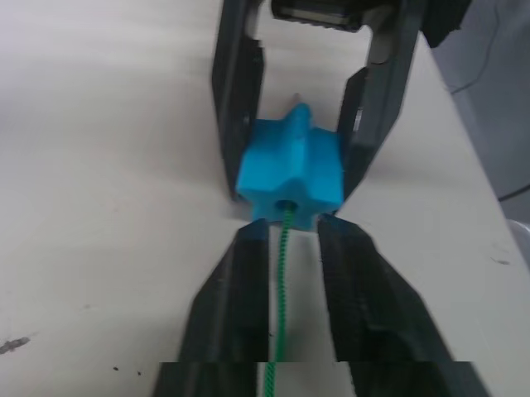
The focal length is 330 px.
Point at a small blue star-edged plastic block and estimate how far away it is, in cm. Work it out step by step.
Position in the image: (291, 159)
Edge pixels: (245, 153), (342, 175)
Size in the image = sqrt((342 - 245)^2 + (175 - 153)^2) = 99 px
Real size ≈ 3.1 cm
Depth = focal length * real size / size in the image = 330 * 3.1 / 99 = 10.3 cm
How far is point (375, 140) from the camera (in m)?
0.100
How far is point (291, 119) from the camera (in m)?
0.105
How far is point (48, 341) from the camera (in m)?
0.087
